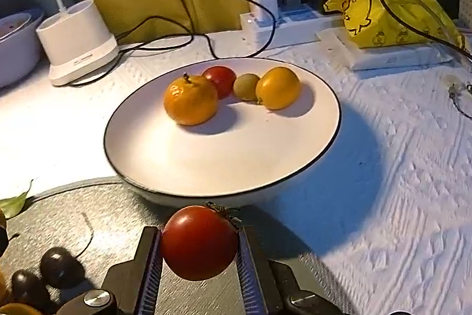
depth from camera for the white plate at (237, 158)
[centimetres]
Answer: Approx. 24.0 cm
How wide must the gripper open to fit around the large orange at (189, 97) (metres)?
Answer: Approx. 0.043 m
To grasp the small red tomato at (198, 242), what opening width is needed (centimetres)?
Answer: Approx. 2.7 cm
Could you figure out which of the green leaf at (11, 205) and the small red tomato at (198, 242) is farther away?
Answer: The green leaf
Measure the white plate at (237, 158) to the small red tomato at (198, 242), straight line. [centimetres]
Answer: Approx. 13.4 cm
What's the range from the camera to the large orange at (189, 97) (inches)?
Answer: Approx. 10.2 in
